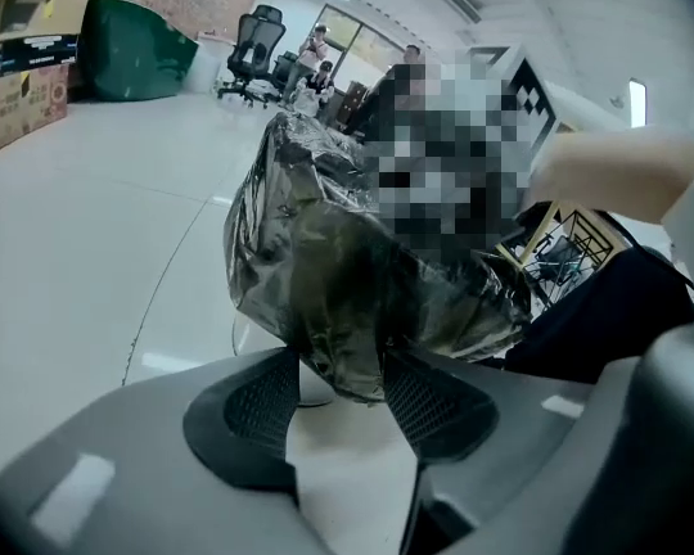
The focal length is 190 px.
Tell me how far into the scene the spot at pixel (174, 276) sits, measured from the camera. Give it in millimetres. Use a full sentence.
The estimated depth of the spot at pixel (174, 276) from the camera is 280 millimetres.
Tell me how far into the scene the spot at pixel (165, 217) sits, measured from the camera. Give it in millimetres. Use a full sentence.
The estimated depth of the spot at pixel (165, 217) from the camera is 331 millimetres.
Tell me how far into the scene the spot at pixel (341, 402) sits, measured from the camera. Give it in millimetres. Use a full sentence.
The estimated depth of the spot at pixel (341, 402) from the camera is 305 millimetres.
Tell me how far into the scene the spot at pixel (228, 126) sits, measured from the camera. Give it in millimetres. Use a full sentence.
The estimated depth of the spot at pixel (228, 126) from the camera is 871 millimetres.
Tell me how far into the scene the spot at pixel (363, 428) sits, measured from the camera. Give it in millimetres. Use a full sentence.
The estimated depth of the spot at pixel (363, 428) from the camera is 289 millimetres.
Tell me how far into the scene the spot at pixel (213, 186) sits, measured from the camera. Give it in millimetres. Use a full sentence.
The estimated depth of the spot at pixel (213, 186) from the camera is 479 millimetres.
